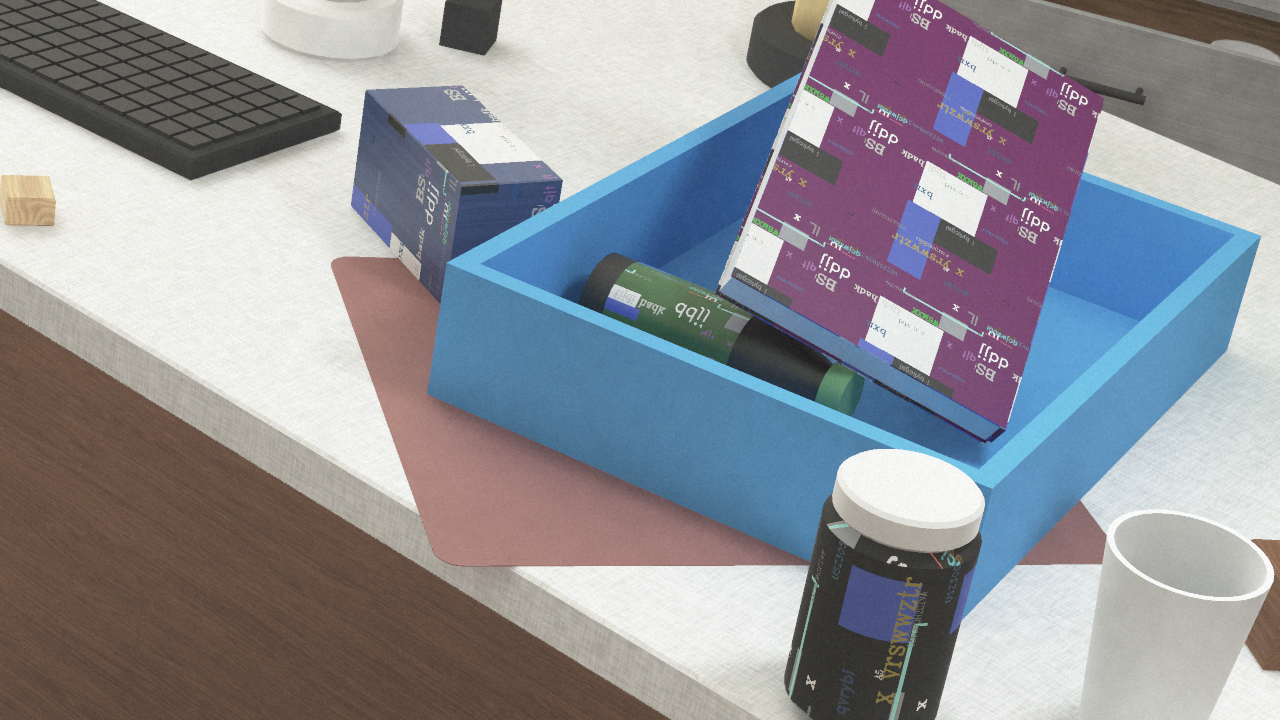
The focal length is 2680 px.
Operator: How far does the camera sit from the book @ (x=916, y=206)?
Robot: 1.41 m.
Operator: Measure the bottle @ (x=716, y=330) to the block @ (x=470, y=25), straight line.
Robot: 0.48 m.
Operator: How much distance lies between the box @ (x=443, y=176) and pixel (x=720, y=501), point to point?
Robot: 0.26 m.
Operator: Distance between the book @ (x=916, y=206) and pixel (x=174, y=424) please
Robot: 1.55 m.
